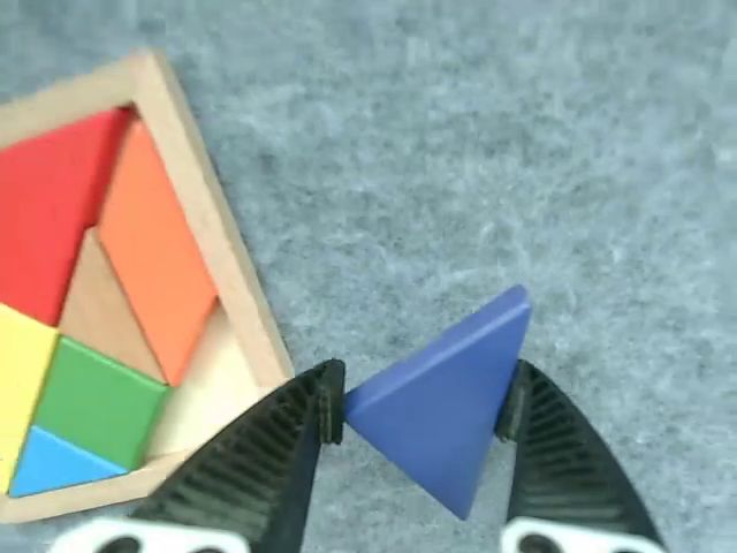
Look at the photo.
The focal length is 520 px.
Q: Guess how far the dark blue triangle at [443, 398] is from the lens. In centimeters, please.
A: 11.6cm, roughly.
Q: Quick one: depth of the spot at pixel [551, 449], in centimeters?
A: Roughly 9.5cm from the viewpoint.
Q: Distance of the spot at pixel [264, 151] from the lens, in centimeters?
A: It's about 14.5cm away.
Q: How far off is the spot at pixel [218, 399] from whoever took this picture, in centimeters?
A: Somewhere near 16.5cm.
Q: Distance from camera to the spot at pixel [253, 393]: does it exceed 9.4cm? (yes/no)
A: Yes
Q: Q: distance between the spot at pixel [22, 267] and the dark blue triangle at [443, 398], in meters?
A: Estimated: 0.126m.
